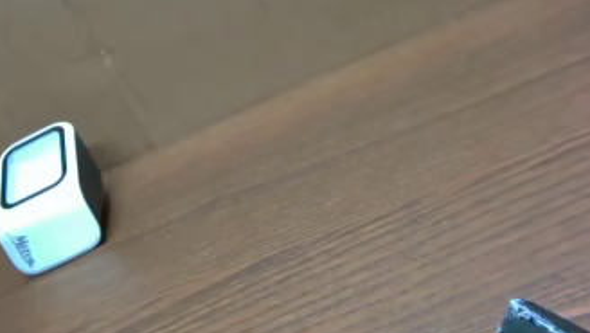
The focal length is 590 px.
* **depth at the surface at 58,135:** 56.1 cm
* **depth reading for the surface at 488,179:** 40.7 cm
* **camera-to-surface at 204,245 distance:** 47.0 cm
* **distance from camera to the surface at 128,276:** 47.4 cm
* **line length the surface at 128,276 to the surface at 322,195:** 17.2 cm
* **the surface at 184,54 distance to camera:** 61.8 cm
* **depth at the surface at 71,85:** 62.2 cm
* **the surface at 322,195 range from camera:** 46.4 cm
